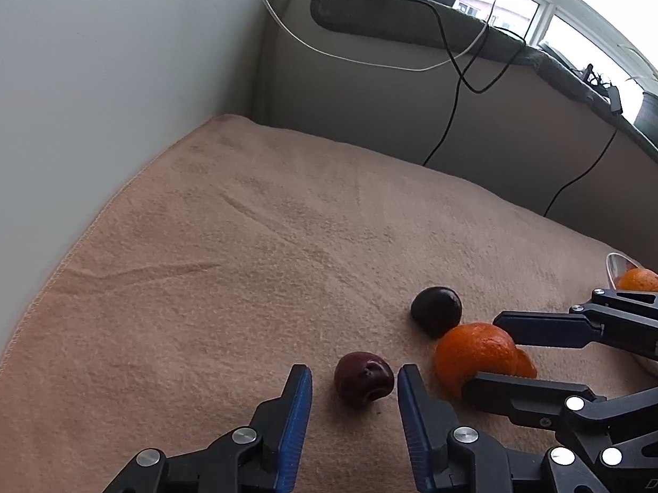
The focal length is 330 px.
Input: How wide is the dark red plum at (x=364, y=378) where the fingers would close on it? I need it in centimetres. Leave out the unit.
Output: 2.4
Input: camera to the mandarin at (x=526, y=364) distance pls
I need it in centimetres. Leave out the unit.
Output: 14.9
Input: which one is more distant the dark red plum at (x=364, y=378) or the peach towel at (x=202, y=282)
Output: peach towel
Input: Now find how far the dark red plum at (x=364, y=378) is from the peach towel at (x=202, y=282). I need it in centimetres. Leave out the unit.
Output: 9.2
